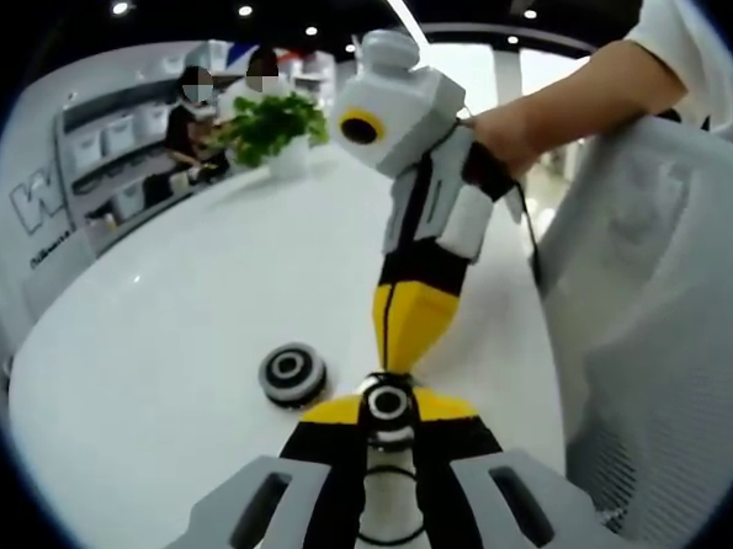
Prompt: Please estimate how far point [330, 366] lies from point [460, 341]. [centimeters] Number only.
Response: 9

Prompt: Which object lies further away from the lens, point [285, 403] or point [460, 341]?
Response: point [460, 341]

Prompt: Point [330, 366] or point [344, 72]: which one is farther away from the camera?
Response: point [344, 72]

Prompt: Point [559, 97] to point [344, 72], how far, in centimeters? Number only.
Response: 491

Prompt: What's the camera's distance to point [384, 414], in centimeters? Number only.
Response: 11

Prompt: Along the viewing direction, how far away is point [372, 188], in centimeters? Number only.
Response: 51

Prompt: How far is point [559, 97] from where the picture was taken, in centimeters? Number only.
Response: 13

